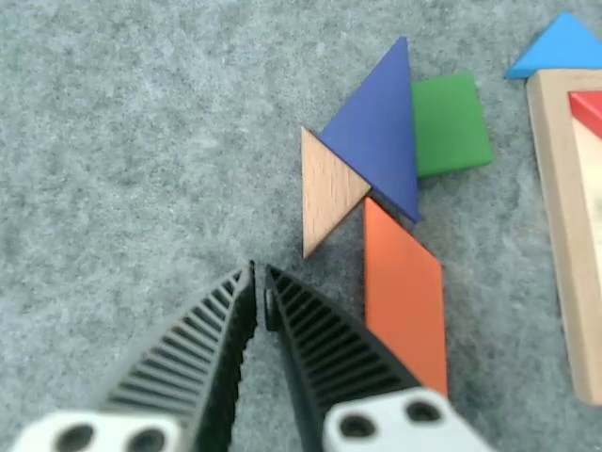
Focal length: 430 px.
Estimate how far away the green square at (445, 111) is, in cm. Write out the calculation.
Actual span: about 3.2 cm
Edge pixels: (438, 76), (457, 171)
Apparent span = sqrt((457 - 438)^2 + (171 - 76)^2) = 97 px
Distance = focal length * actual span / apparent span = 430 * 3.2 / 97 = 14.2 cm
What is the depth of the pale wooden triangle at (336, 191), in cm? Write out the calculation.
Actual span: about 2.1 cm
Edge pixels: (302, 193), (368, 191)
Apparent span = sqrt((368 - 302)^2 + (193 - 191)^2) = 66 px
Distance = focal length * actual span / apparent span = 430 * 2.1 / 66 = 13.7 cm
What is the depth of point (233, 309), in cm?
10.4
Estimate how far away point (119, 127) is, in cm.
14.9
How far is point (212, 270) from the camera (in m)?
0.140
